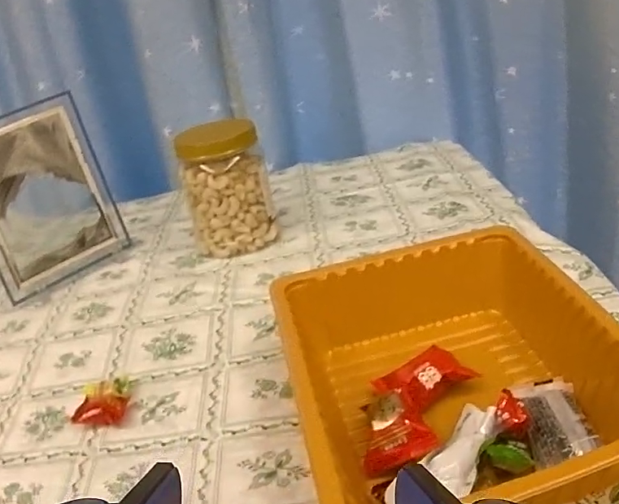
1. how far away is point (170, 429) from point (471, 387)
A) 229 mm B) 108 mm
A)
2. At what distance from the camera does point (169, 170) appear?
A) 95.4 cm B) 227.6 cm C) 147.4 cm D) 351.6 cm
A)
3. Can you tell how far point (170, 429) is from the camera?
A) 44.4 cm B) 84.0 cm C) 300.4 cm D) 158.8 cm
A)
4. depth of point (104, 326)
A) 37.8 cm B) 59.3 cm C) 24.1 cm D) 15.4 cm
B)
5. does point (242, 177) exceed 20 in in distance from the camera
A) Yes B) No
A)
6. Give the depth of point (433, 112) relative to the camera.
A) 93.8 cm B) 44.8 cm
A)
